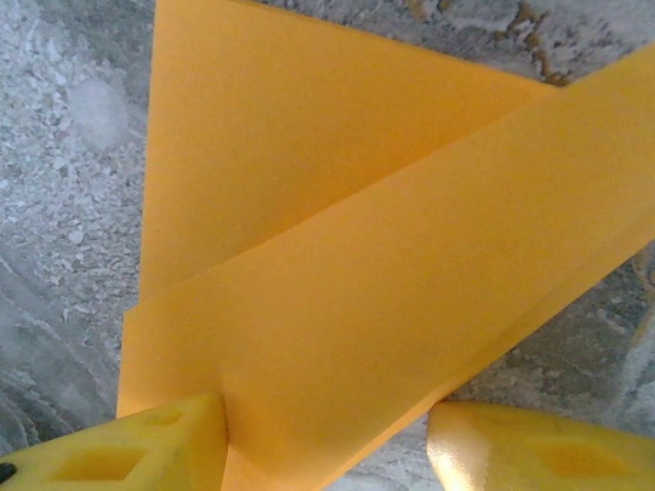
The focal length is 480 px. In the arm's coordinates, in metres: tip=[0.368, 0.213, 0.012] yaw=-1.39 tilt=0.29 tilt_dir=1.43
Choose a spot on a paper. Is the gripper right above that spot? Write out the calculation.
Paper: pixel (347, 272)
Going straight down, the gripper lands at: (341, 413)
Error right in the picture ≈ 0.003 m
Error up in the picture ≈ 0.033 m
Picture right, in the arm's axes = (cos(yaw), sin(yaw)) = (cos(-1.39), sin(-1.39)) = (0.180, -0.984)
Picture up, in the arm's axes = (-sin(yaw), cos(yaw)) = (0.984, 0.180)
Move = error right × picture right + error up × picture up = 0.003 × (0.180, -0.984) + 0.033 × (0.984, 0.180) = (0.033, 0.003) m
Goal = tip + move = (0.368, 0.213) + (0.033, 0.003) = (0.401, 0.216) m
Length of the move = √(0.033² + 0.003²) = 0.033 m
Lined up (within 0.02 m)? 0.033 ≥ 0.02, so no
